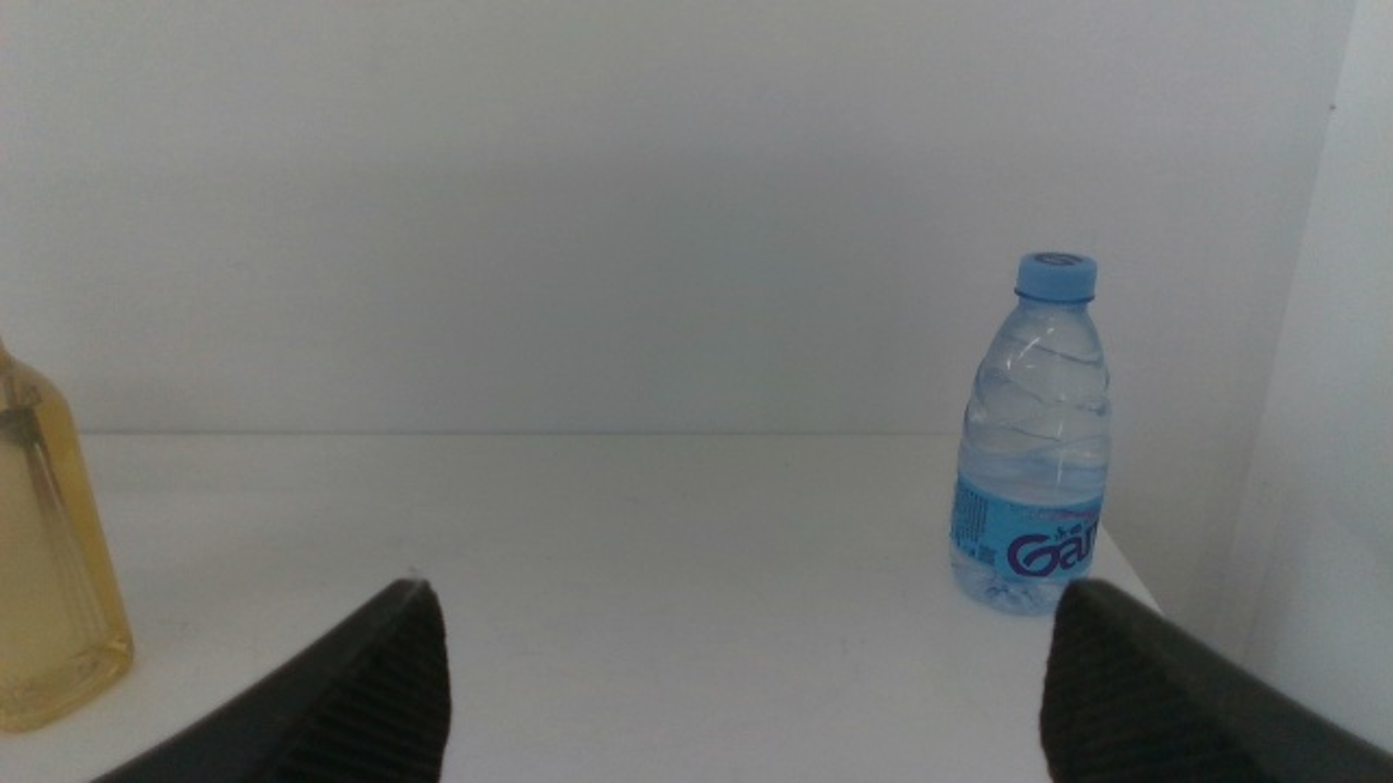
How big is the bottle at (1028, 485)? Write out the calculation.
Real size ≈ 16.7 cm
Edges: (1013, 613), (1058, 252)
Size in the image = √((1058 - 1013)² + (613 - 252)²) = 364 px
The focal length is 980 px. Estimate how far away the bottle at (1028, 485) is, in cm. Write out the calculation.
Distance from the camera = focal length × real size / size in the image = 980 × 16.7 / 364 = 45.0 cm
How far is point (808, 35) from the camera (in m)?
0.562
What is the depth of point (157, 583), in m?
0.483
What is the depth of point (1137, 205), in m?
0.595
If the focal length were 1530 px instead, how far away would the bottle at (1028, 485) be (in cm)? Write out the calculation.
Distance from the camera = focal length × real size / size in the image = 1530 × 16.7 / 364 = 70.2 cm
